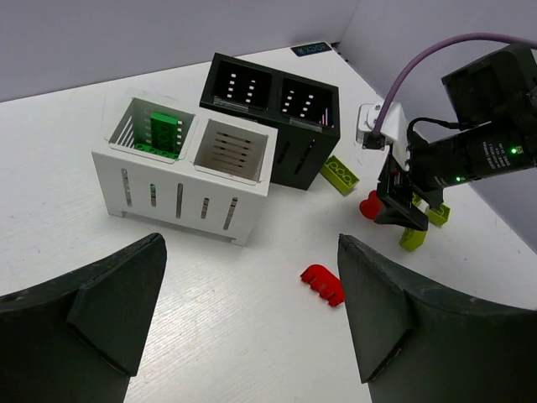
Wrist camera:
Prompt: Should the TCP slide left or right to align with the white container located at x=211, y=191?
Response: left

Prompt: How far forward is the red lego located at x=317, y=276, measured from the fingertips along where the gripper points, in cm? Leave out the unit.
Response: 12.0

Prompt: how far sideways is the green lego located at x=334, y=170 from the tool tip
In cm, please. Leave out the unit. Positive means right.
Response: +12.5

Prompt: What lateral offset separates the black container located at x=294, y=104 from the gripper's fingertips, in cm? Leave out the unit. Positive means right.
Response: +5.2

